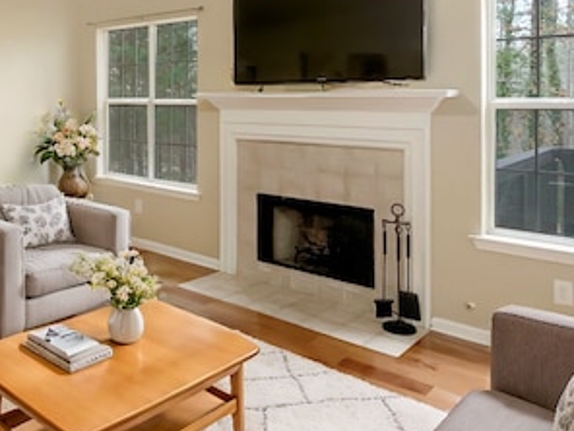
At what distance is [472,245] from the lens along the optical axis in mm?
3851

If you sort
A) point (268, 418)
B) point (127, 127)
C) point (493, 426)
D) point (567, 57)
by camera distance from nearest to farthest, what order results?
point (493, 426)
point (268, 418)
point (567, 57)
point (127, 127)

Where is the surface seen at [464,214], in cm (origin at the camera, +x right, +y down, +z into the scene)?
(100, -1, 386)

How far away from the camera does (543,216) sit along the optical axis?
12.3ft

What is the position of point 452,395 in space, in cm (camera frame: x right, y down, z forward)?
(75, 85, 318)

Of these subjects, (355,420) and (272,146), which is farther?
(272,146)

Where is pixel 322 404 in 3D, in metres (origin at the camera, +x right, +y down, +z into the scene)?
(0.14, 0.87, 2.97)

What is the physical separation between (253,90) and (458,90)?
59.5 inches

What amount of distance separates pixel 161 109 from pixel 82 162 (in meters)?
0.88

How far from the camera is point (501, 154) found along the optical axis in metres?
3.81

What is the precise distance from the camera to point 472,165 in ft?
12.5

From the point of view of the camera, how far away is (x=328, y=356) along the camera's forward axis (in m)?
3.55

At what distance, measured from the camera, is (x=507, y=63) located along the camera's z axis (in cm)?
374

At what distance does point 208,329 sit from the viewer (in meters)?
2.68

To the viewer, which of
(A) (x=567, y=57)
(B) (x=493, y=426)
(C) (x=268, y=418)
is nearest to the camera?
(B) (x=493, y=426)

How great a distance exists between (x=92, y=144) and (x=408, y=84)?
2.88m

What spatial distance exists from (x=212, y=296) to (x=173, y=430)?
2143mm

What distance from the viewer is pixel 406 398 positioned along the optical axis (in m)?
3.10

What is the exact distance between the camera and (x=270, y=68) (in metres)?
4.40

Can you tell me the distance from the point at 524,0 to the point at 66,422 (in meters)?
3.23

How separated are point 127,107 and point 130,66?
39 centimetres

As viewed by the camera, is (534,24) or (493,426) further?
(534,24)
